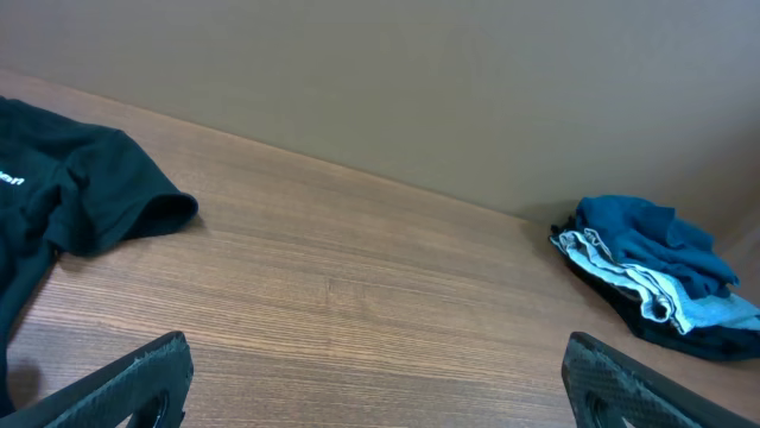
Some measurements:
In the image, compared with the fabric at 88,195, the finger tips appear lower.
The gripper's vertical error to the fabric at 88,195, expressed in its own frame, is 65 millimeters down.
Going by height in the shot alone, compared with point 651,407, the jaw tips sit higher.
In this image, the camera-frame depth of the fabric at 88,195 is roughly 347 millimeters.
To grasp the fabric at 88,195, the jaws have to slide left.
